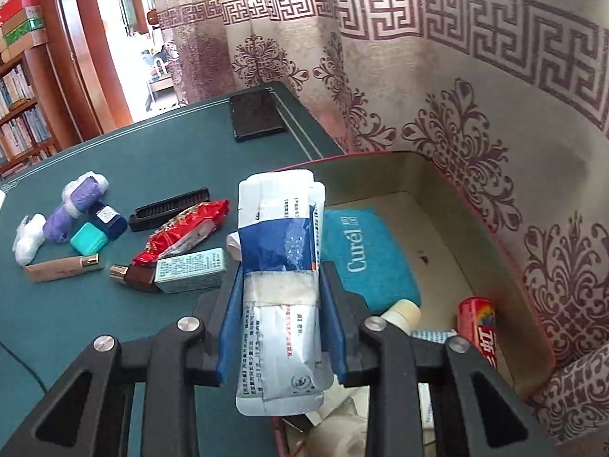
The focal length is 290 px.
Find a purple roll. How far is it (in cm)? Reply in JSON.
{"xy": [57, 231], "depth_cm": 29.0}
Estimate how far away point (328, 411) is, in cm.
13.4
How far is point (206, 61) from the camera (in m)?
0.580
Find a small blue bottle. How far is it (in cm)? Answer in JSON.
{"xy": [103, 216], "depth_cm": 30.5}
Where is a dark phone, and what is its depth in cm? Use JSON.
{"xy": [256, 117], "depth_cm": 45.3}
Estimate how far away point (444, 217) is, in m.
0.238
